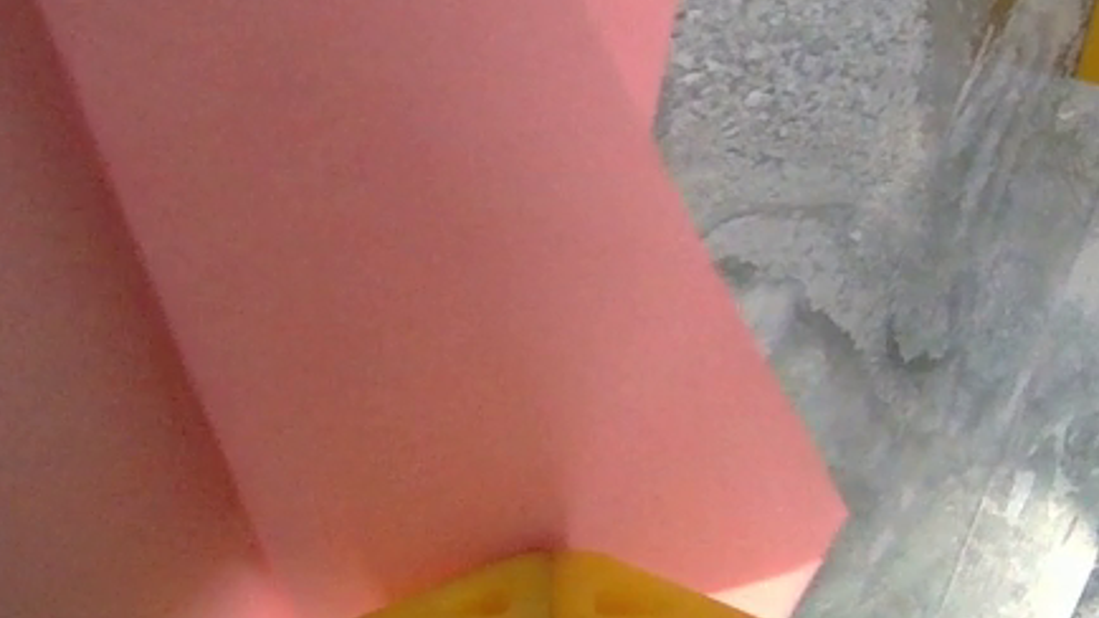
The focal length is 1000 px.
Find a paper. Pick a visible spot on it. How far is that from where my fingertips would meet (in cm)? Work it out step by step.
Where the fingertips would meet: at (543, 608), depth ≈ 9.3 cm
Paper: at (462, 340), depth ≈ 8.1 cm
Forward = object depth - fingertip depth = 8.1 - 9.3 = -1.2 cm
Right of the fingertips ≈ -0.7 cm
Down from the fingertips ≈ -2.6 cm
Total distance = √(forward² + right² + down²) = √((-1.2)² + (-0.7)² + (-2.6)²) = 2.9 cm
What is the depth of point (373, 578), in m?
0.087
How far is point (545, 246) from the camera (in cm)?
8.3
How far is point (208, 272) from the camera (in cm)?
7.0
